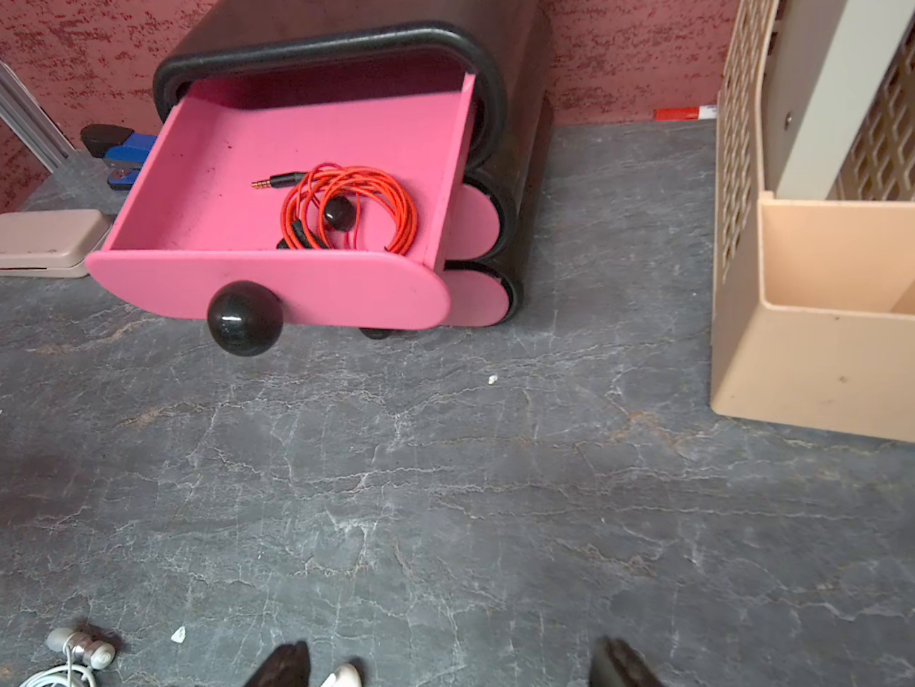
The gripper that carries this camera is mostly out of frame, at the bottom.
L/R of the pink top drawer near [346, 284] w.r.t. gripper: left
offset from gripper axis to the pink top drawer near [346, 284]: 4.0 cm left / 4.0 cm up
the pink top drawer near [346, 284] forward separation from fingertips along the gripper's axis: 12.8 cm
